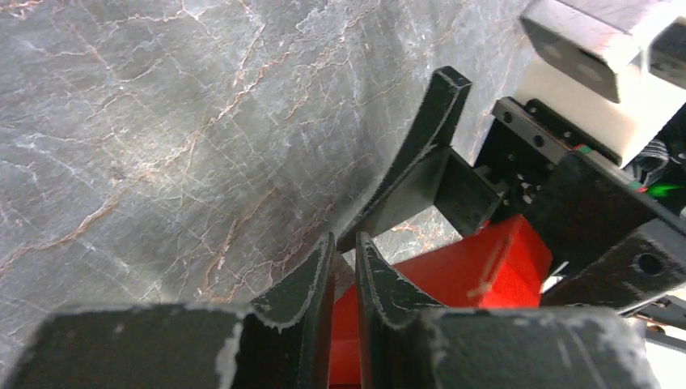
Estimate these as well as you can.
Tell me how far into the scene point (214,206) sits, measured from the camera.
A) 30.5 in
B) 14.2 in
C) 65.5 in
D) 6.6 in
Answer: D
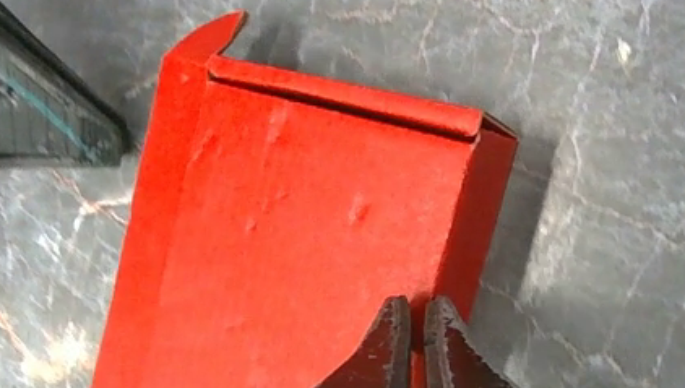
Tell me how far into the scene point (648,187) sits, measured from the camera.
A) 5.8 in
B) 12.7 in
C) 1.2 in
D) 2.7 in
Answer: A
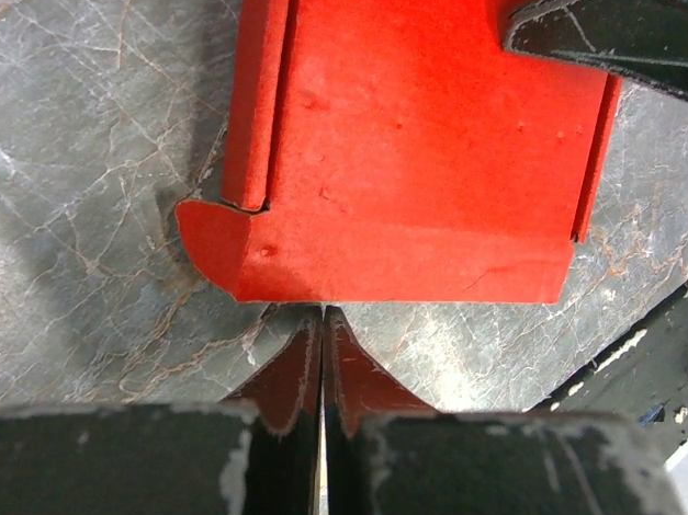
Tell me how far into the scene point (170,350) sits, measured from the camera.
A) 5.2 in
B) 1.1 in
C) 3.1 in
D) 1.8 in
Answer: A
